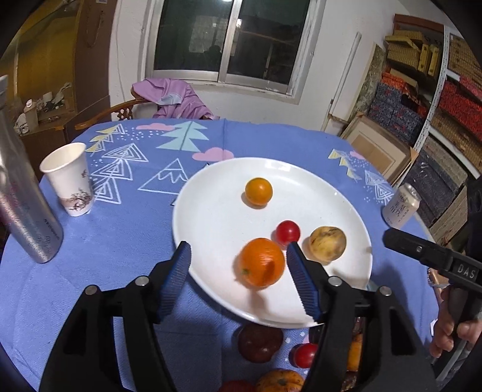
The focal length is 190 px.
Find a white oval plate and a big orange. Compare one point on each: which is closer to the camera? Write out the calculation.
White oval plate: pixel (211, 216), depth ≈ 22.6 cm
Big orange: pixel (261, 263), depth ≈ 14.5 cm
Comparison: 14.5 < 22.6
Answer: big orange
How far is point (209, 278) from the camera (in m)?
0.150
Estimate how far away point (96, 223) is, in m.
0.189
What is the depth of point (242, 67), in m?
1.101
